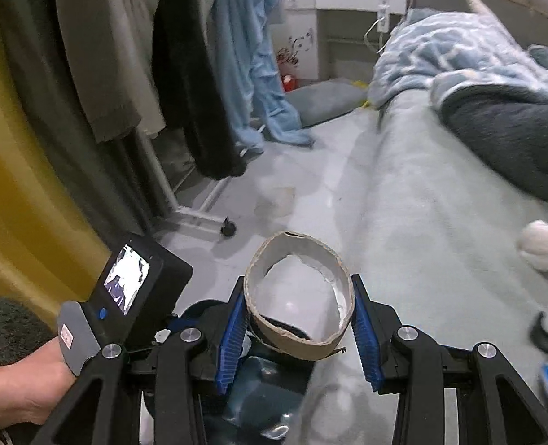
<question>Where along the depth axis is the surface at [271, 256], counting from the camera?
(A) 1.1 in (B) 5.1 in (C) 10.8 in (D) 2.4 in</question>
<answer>B</answer>
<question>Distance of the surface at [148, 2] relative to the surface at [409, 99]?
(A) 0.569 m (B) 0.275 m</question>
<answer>A</answer>
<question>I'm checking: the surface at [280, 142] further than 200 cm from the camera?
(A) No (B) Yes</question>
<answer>A</answer>
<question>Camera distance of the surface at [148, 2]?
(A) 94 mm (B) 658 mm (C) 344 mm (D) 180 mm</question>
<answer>C</answer>
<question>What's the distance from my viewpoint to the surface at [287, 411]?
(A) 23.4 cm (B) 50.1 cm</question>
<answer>B</answer>
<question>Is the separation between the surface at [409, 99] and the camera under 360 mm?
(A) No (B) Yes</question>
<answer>A</answer>
